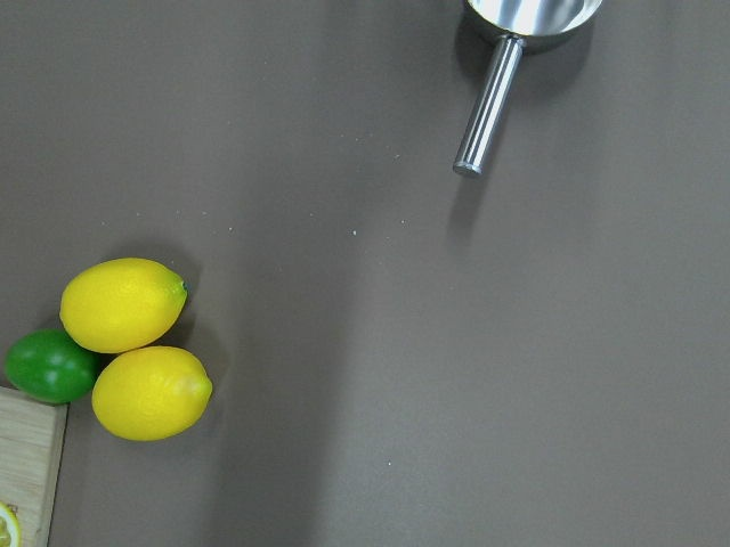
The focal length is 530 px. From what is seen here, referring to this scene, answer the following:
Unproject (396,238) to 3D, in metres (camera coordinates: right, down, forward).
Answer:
(0.023, -0.025, 0.396)

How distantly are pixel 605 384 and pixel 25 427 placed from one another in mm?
441

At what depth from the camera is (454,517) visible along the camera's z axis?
0.39 metres

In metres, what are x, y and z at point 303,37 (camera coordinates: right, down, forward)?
(-0.048, -0.181, 0.405)

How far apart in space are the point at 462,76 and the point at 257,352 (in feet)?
0.85

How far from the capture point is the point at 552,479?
1.249 feet

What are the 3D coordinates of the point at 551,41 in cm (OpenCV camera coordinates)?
(12.2, -15.2, 34.7)

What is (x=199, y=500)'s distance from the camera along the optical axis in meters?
0.41

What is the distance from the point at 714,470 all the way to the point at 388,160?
1.050 ft

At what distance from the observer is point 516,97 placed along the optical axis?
385 millimetres

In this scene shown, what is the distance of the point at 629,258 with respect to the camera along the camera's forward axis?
1.232 ft

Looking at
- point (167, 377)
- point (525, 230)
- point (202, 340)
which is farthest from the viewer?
point (202, 340)

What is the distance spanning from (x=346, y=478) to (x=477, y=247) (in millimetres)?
199

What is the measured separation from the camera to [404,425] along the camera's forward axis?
39.4 centimetres

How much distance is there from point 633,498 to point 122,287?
1.274 feet

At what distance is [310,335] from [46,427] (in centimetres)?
22.0

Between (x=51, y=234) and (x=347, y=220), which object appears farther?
(x=51, y=234)

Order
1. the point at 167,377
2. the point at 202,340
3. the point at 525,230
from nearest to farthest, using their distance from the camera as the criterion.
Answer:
the point at 167,377 < the point at 525,230 < the point at 202,340

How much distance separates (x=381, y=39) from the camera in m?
0.40

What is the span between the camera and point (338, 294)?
1.314ft

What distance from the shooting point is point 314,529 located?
1.317 feet
